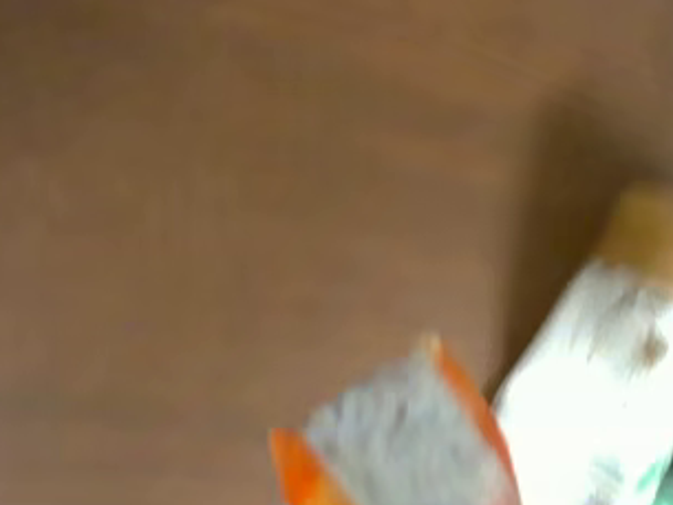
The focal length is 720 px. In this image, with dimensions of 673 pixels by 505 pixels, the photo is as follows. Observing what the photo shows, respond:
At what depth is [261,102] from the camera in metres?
0.232

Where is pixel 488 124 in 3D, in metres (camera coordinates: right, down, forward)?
(0.051, -0.043, 0.239)

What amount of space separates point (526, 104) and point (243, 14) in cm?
9.6

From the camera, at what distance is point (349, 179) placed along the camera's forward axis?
235 millimetres

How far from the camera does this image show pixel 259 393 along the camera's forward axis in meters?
0.234

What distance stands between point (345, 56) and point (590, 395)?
132mm

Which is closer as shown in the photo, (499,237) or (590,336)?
(590,336)

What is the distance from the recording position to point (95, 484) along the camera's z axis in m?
0.229

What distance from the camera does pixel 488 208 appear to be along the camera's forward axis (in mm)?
239

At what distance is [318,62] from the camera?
23.3cm

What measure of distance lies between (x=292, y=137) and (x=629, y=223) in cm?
11.1

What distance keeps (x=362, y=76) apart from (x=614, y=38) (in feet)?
0.291

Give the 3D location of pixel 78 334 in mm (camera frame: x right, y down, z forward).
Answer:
(-78, 25, 228)

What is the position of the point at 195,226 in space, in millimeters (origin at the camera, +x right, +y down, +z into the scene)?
(-43, -8, 231)

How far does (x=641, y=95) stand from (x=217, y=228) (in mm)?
151

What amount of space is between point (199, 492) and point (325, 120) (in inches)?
4.98

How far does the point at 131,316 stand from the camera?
229 millimetres

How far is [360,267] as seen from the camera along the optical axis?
236mm

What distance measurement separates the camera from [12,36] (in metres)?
0.224

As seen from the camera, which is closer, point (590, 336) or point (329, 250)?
point (590, 336)
